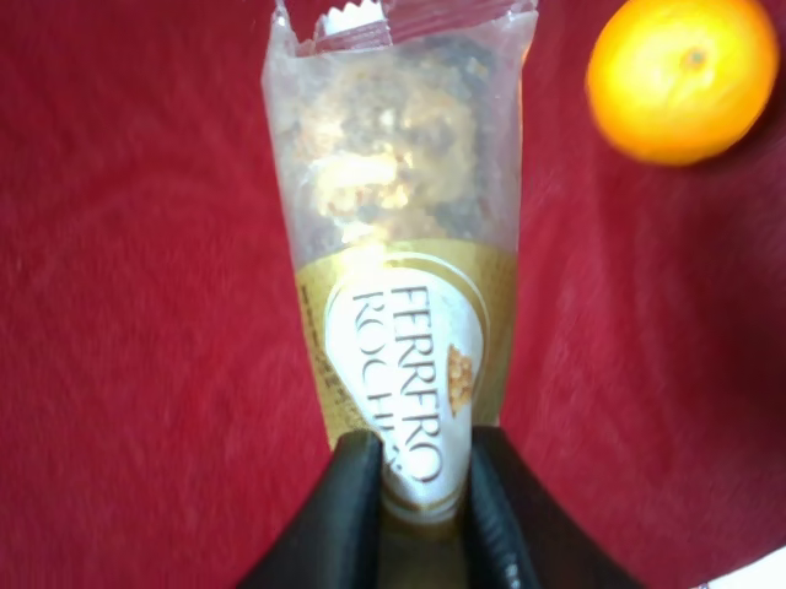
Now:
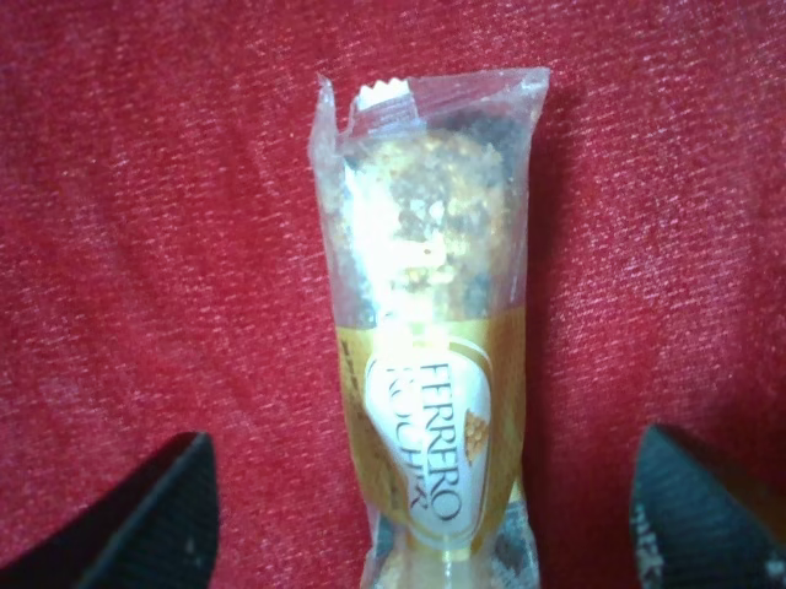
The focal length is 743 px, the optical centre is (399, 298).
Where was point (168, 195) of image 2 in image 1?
hidden
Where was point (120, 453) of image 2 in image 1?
hidden
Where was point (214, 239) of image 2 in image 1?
hidden
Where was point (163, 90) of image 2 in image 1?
hidden
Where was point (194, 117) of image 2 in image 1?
hidden
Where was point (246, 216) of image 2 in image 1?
hidden
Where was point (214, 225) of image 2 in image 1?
hidden
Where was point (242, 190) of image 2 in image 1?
hidden
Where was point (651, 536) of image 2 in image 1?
on the gripper
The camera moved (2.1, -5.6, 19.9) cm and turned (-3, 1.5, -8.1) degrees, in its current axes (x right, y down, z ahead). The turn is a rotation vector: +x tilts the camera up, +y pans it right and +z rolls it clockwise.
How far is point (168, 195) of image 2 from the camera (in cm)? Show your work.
Same point in image 1: hidden, so can't triangulate
Depth ≈ 17.8 cm
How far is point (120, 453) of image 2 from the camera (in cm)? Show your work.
Same point in image 1: hidden, so can't triangulate
Depth ≈ 18.5 cm
